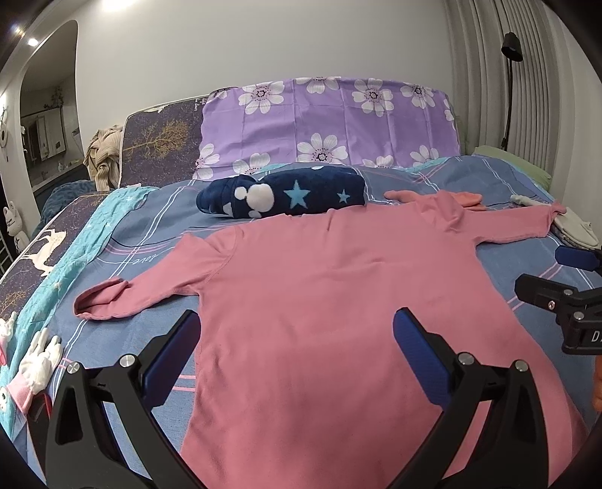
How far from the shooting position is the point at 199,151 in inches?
39.52

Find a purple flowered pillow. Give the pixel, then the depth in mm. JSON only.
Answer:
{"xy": [327, 120], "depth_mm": 1016}

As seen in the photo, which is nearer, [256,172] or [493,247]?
[493,247]

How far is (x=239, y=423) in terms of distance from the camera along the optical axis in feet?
0.47

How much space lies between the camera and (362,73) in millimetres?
1036

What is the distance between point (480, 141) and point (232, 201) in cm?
159.9

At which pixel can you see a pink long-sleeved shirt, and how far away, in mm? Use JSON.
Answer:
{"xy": [320, 286], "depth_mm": 273}

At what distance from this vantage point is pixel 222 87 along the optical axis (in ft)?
3.33

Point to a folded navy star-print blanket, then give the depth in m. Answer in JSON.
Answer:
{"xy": [285, 195], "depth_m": 0.468}

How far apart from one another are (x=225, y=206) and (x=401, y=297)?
15.76 inches

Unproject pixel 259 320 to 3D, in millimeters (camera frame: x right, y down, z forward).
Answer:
(-41, 80, 235)

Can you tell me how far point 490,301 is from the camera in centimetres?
21.5

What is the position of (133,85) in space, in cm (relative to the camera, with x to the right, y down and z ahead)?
(-103.0, -99.2, 90.6)

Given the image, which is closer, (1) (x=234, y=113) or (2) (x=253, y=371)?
(2) (x=253, y=371)

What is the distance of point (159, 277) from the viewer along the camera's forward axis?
33.0 cm

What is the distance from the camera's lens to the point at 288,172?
490 millimetres

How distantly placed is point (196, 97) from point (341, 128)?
2.628ft

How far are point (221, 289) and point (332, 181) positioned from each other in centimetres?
30.3

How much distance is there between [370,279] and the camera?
0.910 feet

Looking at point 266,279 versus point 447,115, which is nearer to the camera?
point 266,279
